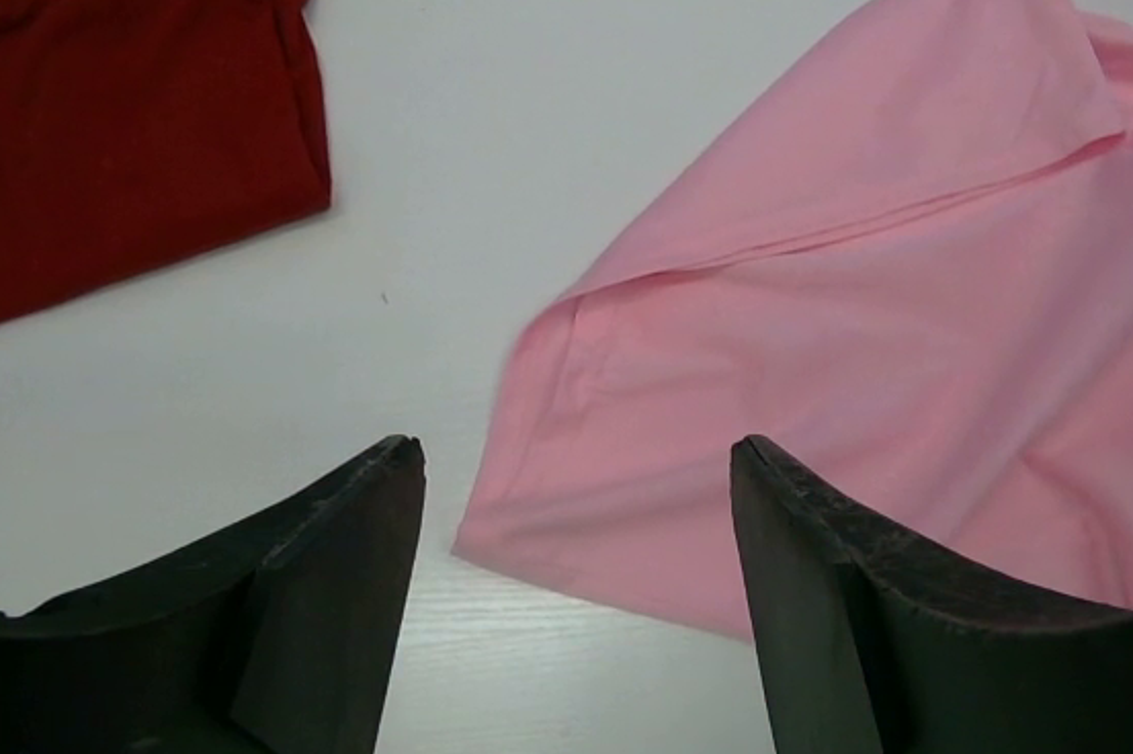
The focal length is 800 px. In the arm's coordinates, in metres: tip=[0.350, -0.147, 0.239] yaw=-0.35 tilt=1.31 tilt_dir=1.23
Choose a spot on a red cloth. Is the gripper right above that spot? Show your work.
Red cloth: at (138, 126)
Going straight down, the gripper lands at: (624, 605)
Offset right in the picture ~ -0.258 m
Offset up in the picture ~ 0.250 m
Picture right, in the arm's axes = (cos(yaw), sin(yaw)) = (cos(-0.35), sin(-0.35)) = (0.939, -0.343)
Picture up, in the arm's axes = (-sin(yaw), cos(yaw)) = (0.343, 0.939)
Move = offset right * picture right + offset up * picture up = -0.258 * (0.939, -0.343) + 0.250 * (0.343, 0.939) = (-0.157, 0.323) m
New position = tip + move = (0.350, -0.147) + (-0.157, 0.323) = (0.193, 0.176) m
Length of the move = sqrt((-0.157)**2 + 0.323**2) = 0.359 m
Lined up (within 0.02 m)? 0.359 >= 0.02, so no
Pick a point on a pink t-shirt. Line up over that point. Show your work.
Pink t-shirt: at (957, 269)
Going straight down, the gripper lands at: (624, 605)
Offset right in the picture ~ 0.167 m
Offset up in the picture ~ 0.154 m
Picture right, in the arm's axes = (cos(yaw), sin(yaw)) = (cos(-0.35), sin(-0.35)) = (0.939, -0.343)
Picture up, in the arm's axes = (-sin(yaw), cos(yaw)) = (0.343, 0.939)
Move = offset right * picture right + offset up * picture up = 0.167 * (0.939, -0.343) + 0.154 * (0.343, 0.939) = (0.210, 0.087) m
New position = tip + move = (0.350, -0.147) + (0.210, 0.087) = (0.560, -0.060) m
Length of the move = sqrt(0.210**2 + 0.087**2) = 0.227 m
Lined up before the move (within 0.02 m)? 0.227 >= 0.02, so no
